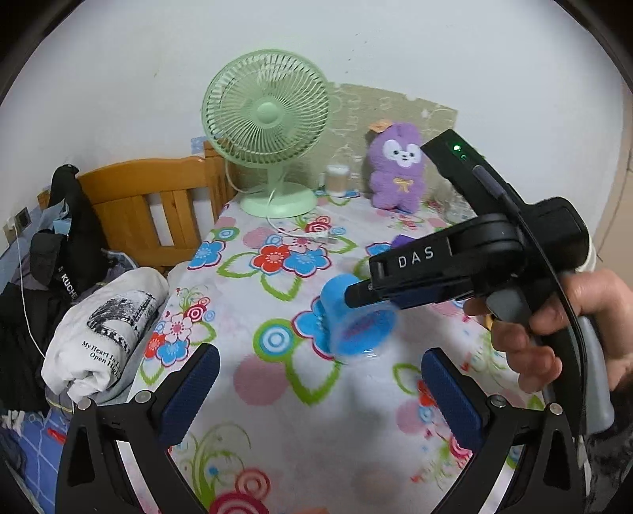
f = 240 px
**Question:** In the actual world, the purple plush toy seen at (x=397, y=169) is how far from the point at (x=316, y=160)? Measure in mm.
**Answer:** 207 mm

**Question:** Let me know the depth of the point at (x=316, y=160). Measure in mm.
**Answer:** 567 mm

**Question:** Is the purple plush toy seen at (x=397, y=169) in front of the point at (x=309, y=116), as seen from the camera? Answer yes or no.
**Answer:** No

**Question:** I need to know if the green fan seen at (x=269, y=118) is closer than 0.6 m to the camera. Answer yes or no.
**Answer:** Yes

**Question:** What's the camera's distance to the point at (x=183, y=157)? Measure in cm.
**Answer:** 52.7 cm

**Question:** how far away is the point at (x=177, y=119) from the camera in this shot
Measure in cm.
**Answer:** 45.5 cm

